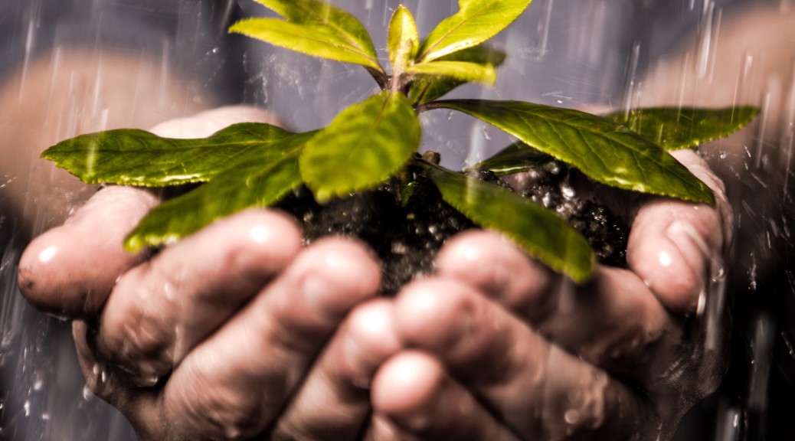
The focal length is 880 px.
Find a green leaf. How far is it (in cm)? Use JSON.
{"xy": [591, 147], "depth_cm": 18.7}
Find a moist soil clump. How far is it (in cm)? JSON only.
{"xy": [441, 221], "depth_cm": 18.6}
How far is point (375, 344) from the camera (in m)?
0.159
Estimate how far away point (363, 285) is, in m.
0.161
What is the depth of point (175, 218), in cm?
16.1
